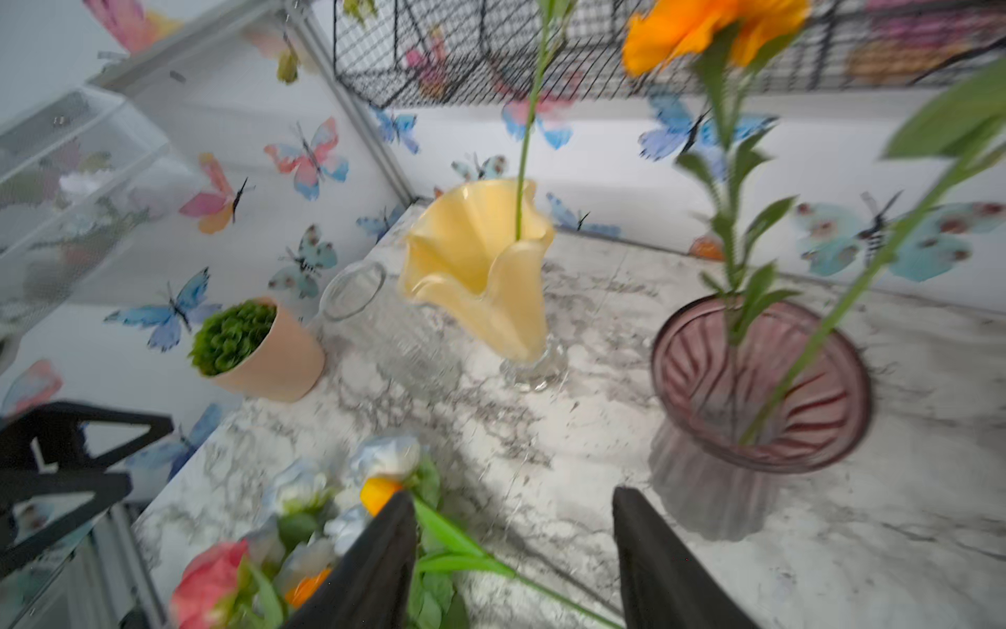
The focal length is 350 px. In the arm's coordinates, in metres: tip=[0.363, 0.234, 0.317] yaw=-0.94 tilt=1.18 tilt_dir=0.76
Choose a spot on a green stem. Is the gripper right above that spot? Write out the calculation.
Green stem: pixel (536, 586)
Going straight down, the gripper lands at: (608, 597)
Error right in the image ≈ -0.066 m
Error up in the image ≈ 0.008 m
Image right, in the arm's axes = (cos(yaw), sin(yaw)) = (cos(-0.94), sin(-0.94)) = (0.590, -0.808)
Image up, in the arm's axes = (-sin(yaw), cos(yaw)) = (0.808, 0.590)
Move = error right · image right + error up · image up = -0.066 · (0.590, -0.808) + 0.008 · (0.808, 0.590) = (-0.032, 0.058) m
Goal = tip + move = (0.363, 0.234) + (-0.032, 0.058) = (0.331, 0.292) m
Distance to move = √((-0.032)² + 0.058²) = 0.066 m
Lined up (within 0.02 m)? 0.066 ≥ 0.02, so no
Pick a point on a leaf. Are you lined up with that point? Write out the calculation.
Leaf: pixel (441, 527)
Going straight down, the gripper lands at: (608, 597)
Error right in the image ≈ -0.136 m
Error up in the image ≈ 0.045 m
Image right, in the arm's axes = (cos(yaw), sin(yaw)) = (cos(-0.94), sin(-0.94)) = (0.590, -0.808)
Image up, in the arm's axes = (-sin(yaw), cos(yaw)) = (0.808, 0.590)
Move = error right · image right + error up · image up = -0.136 · (0.590, -0.808) + 0.045 · (0.808, 0.590) = (-0.044, 0.136) m
Goal = tip + move = (0.363, 0.234) + (-0.044, 0.136) = (0.319, 0.370) m
Distance to move = √((-0.044)² + 0.136²) = 0.143 m
Lined up (within 0.02 m)? 0.143 ≥ 0.02, so no
